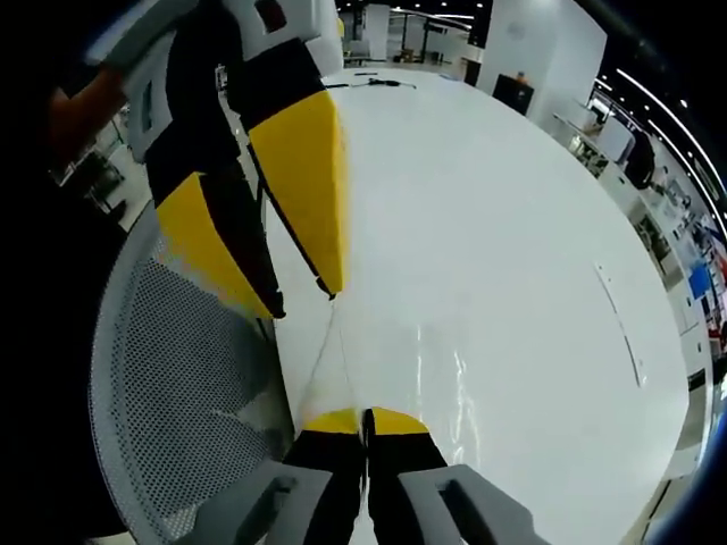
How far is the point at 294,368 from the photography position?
0.766ft

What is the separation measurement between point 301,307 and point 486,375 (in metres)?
0.224

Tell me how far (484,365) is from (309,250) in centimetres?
25.3

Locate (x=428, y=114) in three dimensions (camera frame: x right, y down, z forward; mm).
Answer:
(201, -551, 574)

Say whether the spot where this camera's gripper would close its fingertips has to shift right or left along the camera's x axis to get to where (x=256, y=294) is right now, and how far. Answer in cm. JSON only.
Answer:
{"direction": "left", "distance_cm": 4.4}

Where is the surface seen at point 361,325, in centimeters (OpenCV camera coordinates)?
(-0.2, 3.6, 25.9)

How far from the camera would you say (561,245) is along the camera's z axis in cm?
33.7

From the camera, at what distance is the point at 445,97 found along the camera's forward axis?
0.725 meters

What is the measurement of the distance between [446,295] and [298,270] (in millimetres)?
185

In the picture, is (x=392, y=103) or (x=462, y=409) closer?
(x=462, y=409)

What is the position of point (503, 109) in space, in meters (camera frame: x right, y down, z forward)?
(0.696, -0.908, 0.778)

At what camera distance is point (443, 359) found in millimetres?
243

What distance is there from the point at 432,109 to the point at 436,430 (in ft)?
2.817

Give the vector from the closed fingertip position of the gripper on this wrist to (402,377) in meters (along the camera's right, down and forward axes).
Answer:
(0.029, 0.032, 0.105)

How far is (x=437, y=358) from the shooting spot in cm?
24.3

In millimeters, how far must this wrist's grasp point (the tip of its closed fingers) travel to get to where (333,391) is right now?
114

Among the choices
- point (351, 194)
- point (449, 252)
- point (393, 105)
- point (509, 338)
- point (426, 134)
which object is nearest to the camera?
point (509, 338)

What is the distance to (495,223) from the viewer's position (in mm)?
346

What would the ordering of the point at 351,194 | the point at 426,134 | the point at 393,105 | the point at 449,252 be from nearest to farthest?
the point at 449,252 < the point at 351,194 < the point at 426,134 < the point at 393,105

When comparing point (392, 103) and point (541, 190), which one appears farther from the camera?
point (392, 103)

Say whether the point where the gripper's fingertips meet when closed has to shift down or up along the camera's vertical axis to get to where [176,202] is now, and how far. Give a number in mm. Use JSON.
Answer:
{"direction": "up", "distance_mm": 79}

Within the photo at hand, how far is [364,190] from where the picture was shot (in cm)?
36.4

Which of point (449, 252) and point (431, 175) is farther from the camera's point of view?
point (431, 175)

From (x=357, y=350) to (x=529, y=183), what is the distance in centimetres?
54.5

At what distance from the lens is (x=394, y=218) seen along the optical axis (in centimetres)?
33.5

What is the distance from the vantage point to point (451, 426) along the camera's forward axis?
208 millimetres

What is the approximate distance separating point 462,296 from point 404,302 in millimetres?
75
